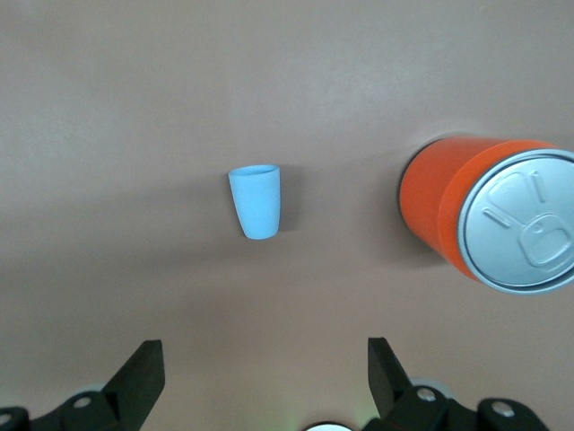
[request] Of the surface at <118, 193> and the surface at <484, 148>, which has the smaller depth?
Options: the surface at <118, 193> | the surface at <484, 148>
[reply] the surface at <484, 148>
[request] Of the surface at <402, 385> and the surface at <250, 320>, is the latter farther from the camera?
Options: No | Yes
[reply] Yes
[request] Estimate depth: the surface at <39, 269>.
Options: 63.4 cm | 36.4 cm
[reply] 63.4 cm
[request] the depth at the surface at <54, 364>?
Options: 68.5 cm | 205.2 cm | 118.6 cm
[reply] 68.5 cm
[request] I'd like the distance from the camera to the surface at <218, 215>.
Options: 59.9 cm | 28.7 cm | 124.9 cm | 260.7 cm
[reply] 59.9 cm
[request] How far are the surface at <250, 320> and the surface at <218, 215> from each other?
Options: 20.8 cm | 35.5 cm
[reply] 20.8 cm
